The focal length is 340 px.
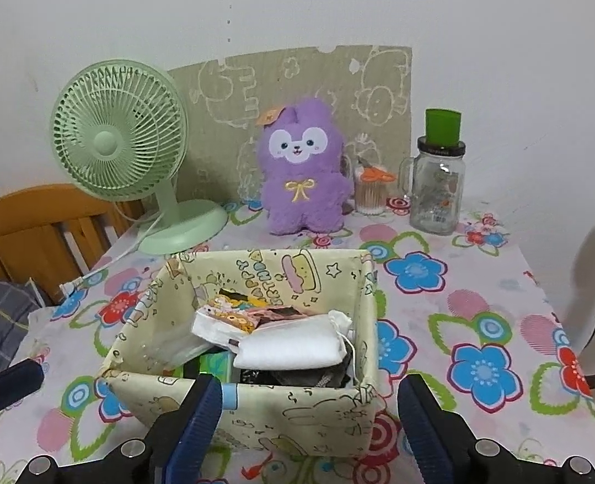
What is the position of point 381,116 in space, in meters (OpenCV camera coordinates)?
(0.143, -0.222, 0.553)

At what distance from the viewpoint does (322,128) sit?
0.519 meters

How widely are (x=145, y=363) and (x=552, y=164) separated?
732mm

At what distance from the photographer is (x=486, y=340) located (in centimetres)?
30.9

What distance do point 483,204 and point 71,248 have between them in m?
1.004

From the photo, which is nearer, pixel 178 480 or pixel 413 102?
pixel 178 480

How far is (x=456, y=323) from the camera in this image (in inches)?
13.22

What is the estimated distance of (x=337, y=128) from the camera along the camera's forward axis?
578 mm

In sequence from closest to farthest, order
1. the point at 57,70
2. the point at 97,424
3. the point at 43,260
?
the point at 97,424, the point at 57,70, the point at 43,260

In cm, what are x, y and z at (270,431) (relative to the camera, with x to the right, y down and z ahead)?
(-2.0, 12.8, 20.5)

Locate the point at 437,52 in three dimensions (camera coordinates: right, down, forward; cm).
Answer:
(22.6, -32.8, 47.5)

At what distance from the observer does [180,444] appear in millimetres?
72

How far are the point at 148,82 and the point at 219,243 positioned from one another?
276 millimetres

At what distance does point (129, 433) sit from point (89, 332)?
0.184 m

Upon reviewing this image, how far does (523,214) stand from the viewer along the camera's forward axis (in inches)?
23.07

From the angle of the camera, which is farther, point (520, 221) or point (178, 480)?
point (520, 221)

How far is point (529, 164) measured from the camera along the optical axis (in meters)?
0.535

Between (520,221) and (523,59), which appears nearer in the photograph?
(523,59)

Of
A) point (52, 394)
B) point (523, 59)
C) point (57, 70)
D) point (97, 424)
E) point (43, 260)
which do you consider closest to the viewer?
point (97, 424)

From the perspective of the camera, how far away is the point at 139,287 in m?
0.462

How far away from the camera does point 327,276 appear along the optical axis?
31.2cm

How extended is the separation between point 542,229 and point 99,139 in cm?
81.5
